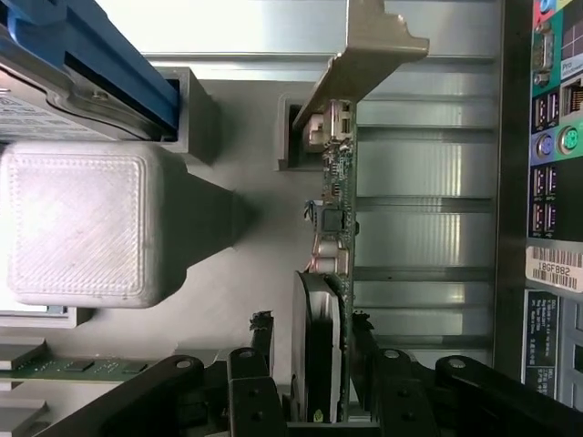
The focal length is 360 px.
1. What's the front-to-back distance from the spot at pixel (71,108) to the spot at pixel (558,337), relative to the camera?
78 mm.
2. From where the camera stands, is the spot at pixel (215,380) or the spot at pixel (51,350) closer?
The spot at pixel (215,380).
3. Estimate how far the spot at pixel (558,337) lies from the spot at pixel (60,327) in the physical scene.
262 mm.
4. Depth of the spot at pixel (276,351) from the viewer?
201 mm.
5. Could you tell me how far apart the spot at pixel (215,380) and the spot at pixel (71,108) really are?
92 mm.
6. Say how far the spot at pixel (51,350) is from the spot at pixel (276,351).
126 mm.
